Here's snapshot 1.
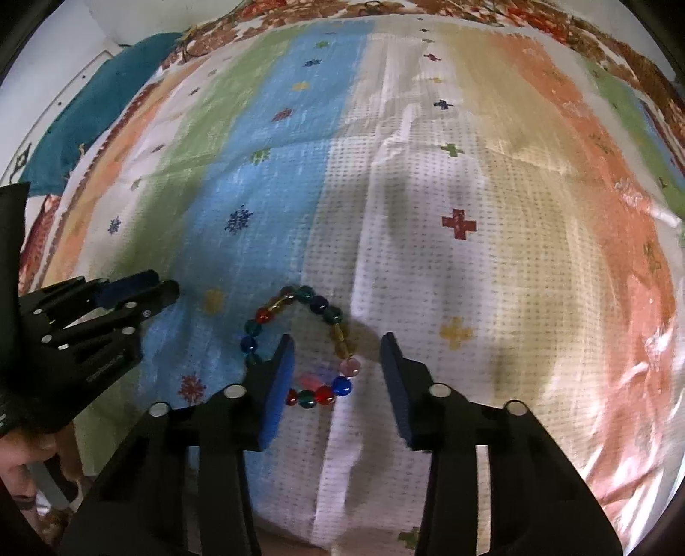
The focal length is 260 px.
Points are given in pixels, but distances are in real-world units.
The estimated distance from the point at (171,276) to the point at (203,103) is two hundred fifty-three millimetres.
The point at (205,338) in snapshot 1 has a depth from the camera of one hundred forty-three millimetres.
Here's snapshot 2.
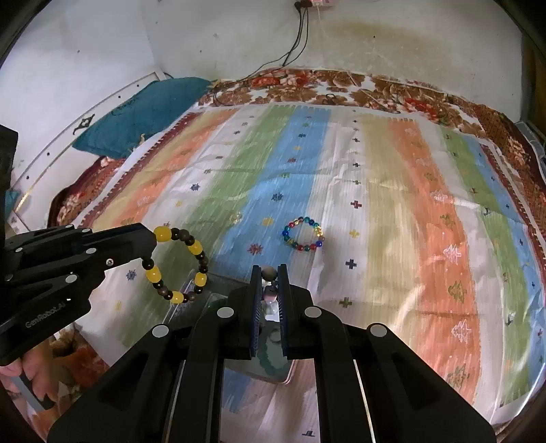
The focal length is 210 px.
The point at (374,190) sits three hundred fifty millimetres from the camera.
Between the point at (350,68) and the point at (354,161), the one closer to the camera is the point at (354,161).
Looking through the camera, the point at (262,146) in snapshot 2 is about five hundred two millimetres away.
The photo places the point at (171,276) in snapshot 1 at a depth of one hundred sixty-seven millimetres.
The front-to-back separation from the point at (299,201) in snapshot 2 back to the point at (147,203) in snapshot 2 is fifty-five millimetres.
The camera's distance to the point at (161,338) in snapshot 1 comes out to one hundred forty-nine millimetres.
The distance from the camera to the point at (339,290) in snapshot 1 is one hundred thirty-five millimetres.
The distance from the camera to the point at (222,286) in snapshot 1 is one hundred fifty-three millimetres.
